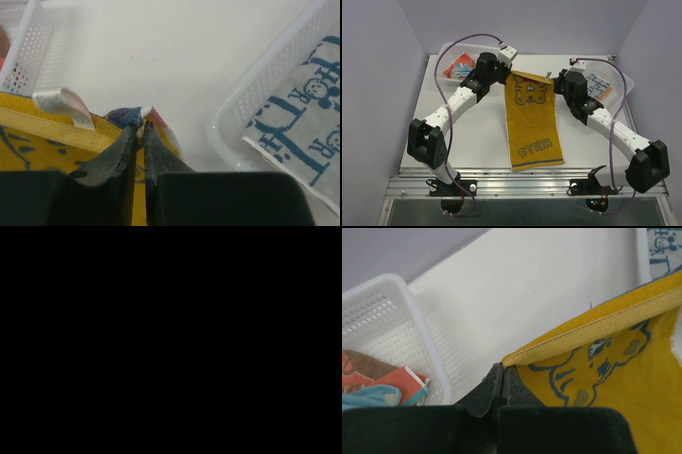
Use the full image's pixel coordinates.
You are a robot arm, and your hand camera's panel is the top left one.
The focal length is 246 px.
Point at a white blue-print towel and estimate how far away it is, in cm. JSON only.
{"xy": [316, 126], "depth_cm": 28.0}
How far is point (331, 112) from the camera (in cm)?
28.1
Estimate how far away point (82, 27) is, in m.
0.51
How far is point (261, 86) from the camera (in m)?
0.29
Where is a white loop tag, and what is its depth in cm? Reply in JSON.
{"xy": [65, 102], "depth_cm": 14.2}
